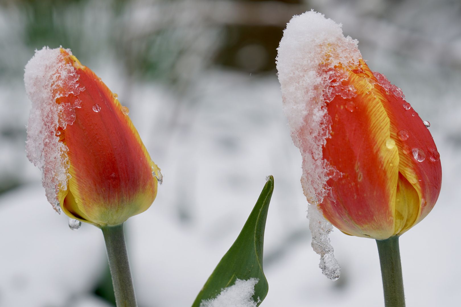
| the snow cap on flower at (310, 110) real width | 2.1 cm. |
| longest side of the snow cap on flower at (310, 110) | 8.2 cm. |
| the snow cap on flower at (310, 110) distance from viewpoint | 15.5 cm. |
